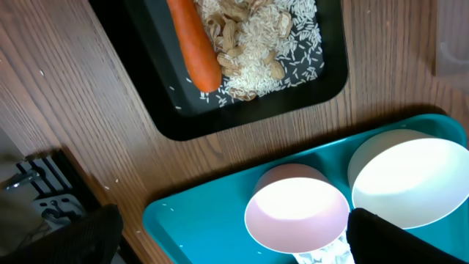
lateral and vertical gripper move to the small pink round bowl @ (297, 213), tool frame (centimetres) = right: 8; down: 17
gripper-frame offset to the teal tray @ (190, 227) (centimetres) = left: 7; down: 21; forward: 19
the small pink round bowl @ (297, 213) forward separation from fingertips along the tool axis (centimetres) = 17
